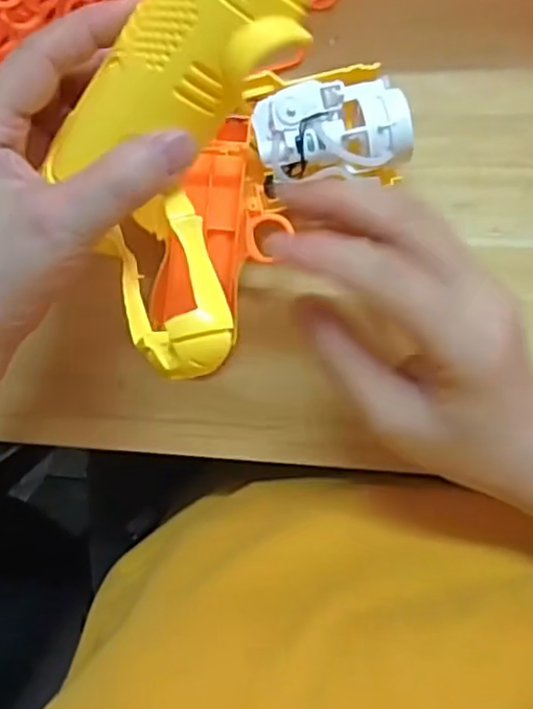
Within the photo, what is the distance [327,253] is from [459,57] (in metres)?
0.170

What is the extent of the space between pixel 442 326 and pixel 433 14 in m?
0.199

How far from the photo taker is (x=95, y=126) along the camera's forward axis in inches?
9.87

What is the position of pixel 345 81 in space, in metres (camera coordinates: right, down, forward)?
(0.036, -0.128, 0.323)

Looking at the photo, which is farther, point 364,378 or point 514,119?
point 514,119

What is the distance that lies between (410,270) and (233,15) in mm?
106

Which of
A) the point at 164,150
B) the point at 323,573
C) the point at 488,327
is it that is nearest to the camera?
the point at 164,150

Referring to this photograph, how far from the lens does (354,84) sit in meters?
0.324

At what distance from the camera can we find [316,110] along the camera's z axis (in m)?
0.317

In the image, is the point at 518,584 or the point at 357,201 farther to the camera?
the point at 518,584

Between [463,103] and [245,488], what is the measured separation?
22.6cm

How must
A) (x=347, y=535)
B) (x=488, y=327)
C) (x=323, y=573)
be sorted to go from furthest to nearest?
(x=347, y=535)
(x=323, y=573)
(x=488, y=327)

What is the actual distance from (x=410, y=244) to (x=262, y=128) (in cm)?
10.5

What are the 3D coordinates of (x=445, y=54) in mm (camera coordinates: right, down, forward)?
(90, -153, 355)

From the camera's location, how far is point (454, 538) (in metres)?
0.333

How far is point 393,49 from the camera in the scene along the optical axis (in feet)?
1.163

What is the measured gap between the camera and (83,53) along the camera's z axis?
9.39 inches

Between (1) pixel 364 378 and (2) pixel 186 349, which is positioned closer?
(2) pixel 186 349

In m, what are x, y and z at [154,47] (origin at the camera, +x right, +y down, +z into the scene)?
(-0.038, -0.103, 0.222)

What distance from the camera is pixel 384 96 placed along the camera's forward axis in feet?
1.029

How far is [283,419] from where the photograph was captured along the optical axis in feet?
1.176

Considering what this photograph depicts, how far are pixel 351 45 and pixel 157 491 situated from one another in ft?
1.020

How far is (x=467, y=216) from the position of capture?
354mm
